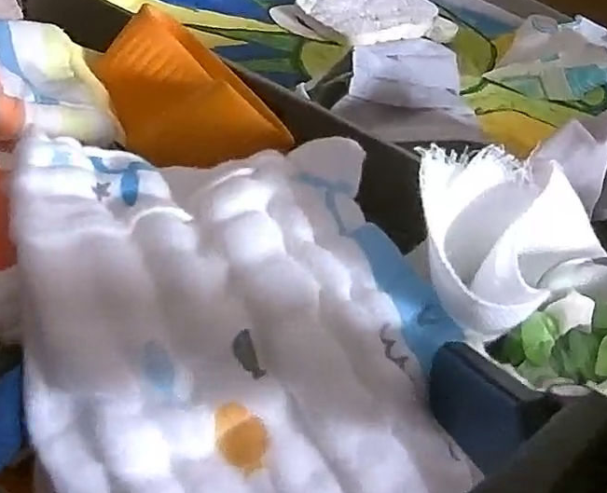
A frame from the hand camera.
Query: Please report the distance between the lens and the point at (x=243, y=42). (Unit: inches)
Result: ~14.5 in.
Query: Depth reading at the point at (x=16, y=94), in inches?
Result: ~7.9 in.
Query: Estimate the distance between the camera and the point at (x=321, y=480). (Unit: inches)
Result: ~5.4 in.
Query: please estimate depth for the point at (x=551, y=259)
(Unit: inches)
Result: ~6.6 in.
